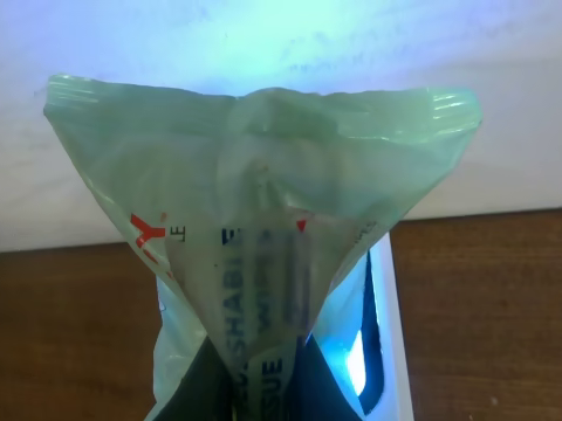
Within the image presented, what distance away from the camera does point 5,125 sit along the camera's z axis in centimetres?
21.6

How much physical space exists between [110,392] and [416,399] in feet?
0.62

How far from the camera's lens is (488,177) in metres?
0.21

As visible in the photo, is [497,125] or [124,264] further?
[124,264]

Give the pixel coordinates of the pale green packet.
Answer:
(259, 234)

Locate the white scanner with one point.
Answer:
[395, 328]

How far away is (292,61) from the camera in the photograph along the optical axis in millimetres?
164

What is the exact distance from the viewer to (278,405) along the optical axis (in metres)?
0.07

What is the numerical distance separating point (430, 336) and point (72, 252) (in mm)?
298

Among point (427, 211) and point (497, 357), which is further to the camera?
point (427, 211)

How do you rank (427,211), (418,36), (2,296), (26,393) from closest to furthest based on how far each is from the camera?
(418,36) < (427,211) < (26,393) < (2,296)

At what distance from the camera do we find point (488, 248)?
21.4 cm

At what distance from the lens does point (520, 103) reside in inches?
6.66

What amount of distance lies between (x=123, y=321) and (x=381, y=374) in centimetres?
20.4

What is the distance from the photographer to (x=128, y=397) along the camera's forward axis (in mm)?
239

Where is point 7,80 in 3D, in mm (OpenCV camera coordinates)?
(-142, -68, 186)

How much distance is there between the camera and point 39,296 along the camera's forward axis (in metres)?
0.32

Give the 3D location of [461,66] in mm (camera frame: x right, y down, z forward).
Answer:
(72, -58, 157)

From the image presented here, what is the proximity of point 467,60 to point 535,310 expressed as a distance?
0.409 feet
